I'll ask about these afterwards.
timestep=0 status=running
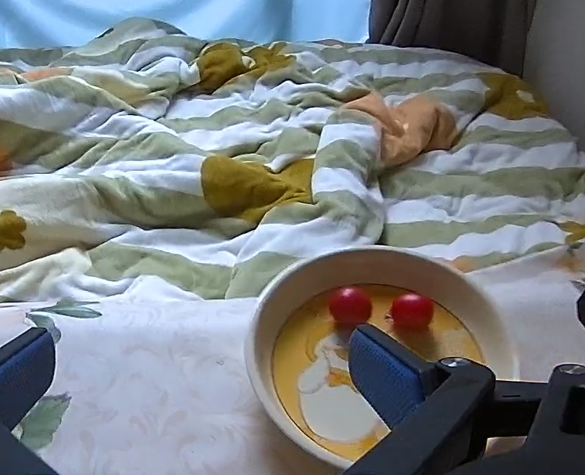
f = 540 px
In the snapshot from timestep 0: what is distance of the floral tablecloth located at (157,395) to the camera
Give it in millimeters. 355 mm
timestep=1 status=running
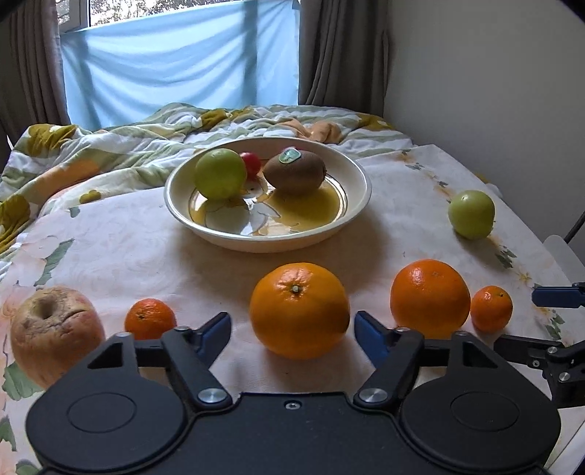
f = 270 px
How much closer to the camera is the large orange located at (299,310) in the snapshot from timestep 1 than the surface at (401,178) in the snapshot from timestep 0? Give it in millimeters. 765 mm
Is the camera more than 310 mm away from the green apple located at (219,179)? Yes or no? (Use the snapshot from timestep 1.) no
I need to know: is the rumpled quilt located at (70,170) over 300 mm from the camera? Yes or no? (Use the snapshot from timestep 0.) yes
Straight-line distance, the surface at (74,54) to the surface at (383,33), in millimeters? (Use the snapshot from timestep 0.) 842 mm
